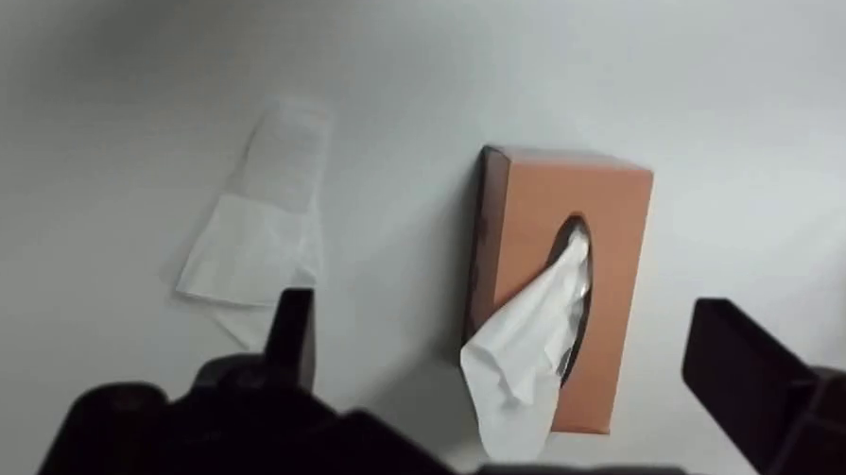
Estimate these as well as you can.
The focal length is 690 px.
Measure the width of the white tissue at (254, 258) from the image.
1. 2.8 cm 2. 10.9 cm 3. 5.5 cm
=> 2.
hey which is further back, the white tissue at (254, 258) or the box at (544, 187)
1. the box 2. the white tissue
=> 2.
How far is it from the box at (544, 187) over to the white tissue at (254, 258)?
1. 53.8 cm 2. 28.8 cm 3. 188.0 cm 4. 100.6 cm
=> 2.
